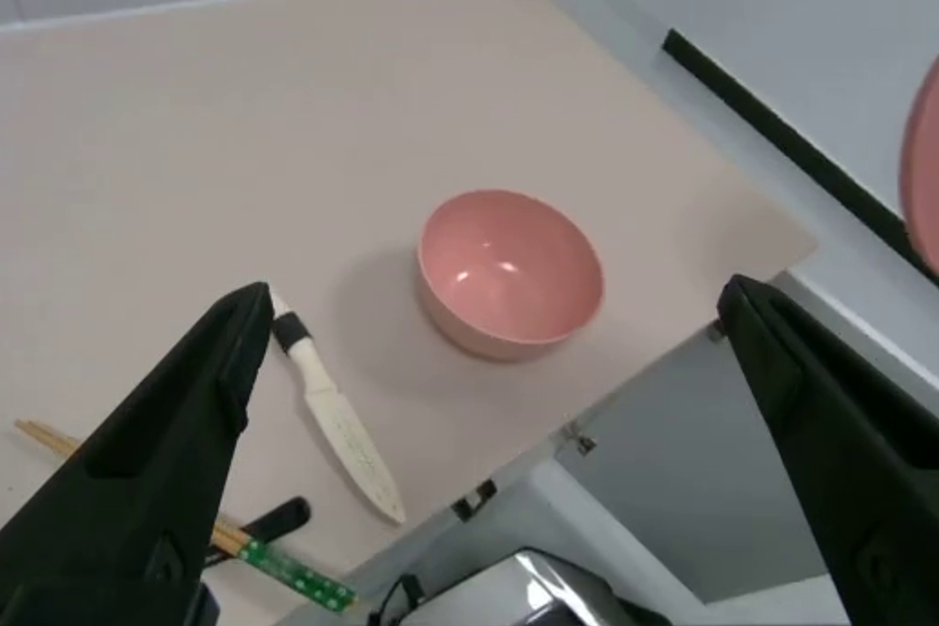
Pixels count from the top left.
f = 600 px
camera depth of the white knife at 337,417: 16.7 inches
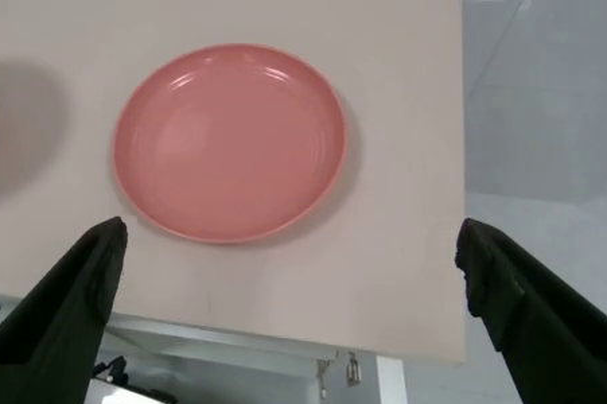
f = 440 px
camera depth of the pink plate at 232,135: 13.7 inches
